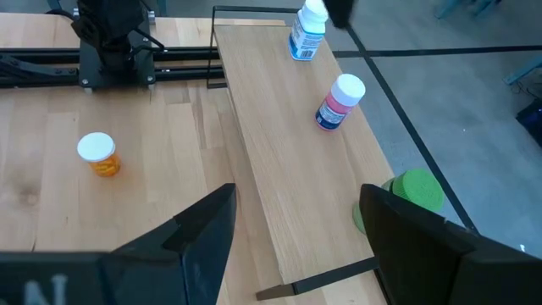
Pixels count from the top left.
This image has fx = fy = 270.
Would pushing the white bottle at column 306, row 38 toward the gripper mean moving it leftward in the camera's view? yes
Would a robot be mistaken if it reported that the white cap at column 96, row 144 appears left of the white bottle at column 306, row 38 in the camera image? no
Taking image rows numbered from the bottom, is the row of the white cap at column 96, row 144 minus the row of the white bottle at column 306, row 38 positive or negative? negative
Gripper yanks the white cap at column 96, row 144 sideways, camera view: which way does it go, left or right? right
